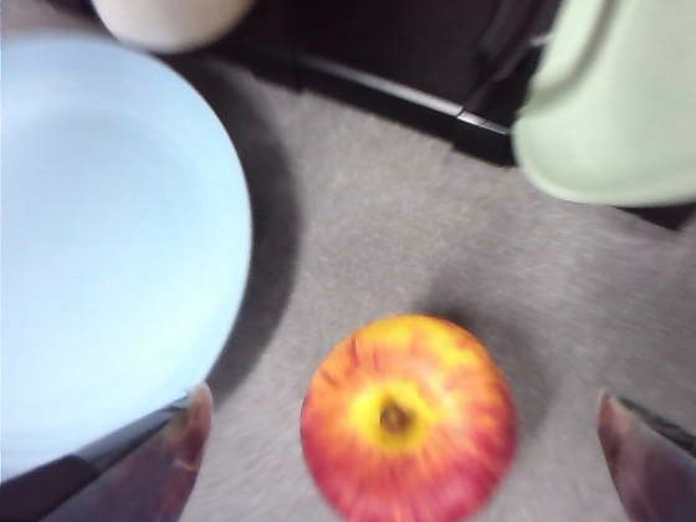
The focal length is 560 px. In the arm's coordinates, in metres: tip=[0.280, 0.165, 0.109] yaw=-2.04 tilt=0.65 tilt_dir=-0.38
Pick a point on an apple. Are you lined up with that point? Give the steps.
Apple: at (409, 424)
Going straight down, the gripper lands at: (413, 414)
Error right in the image ≈ -0.001 m
Error up in the image ≈ -0.003 m
Image right, in the arm's axes = (cos(yaw), sin(yaw)) = (cos(-2.04), sin(-2.04)) = (-0.452, -0.892)
Image up, in the arm's axes = (-sin(yaw), cos(yaw)) = (0.892, -0.452)
Move = error right · image right + error up · image up = -0.001 · (-0.452, -0.892) + (-0.003) · (0.892, -0.452) = (-0.002, 0.002) m
Goal = tip + move = (0.280, 0.165) + (-0.002, 0.002) = (0.278, 0.167) m
Distance to move = √((-0.002)² + 0.002²) = 0.003 m
Lined up (within 0.02 m)? 0.003 < 0.02, so yes
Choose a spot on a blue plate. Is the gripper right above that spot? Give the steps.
Blue plate: at (106, 238)
Going straight down, the gripper lands at: (413, 414)
Error right in the image ≈ -0.136 m
Error up in the image ≈ 0.078 m
Image right, in the arm's axes = (cos(yaw), sin(yaw)) = (cos(-2.04), sin(-2.04)) = (-0.452, -0.892)
Image up, in the arm's axes = (-sin(yaw), cos(yaw)) = (0.892, -0.452)
Move = error right · image right + error up · image up = -0.136 · (-0.452, -0.892) + 0.078 · (0.892, -0.452) = (0.131, 0.086) m
Goal = tip + move = (0.280, 0.165) + (0.131, 0.086) = (0.411, 0.251) m
Distance to move = √(0.131² + 0.086²) = 0.157 m
Lined up (within 0.02 m)? 0.157 ≥ 0.02, so no
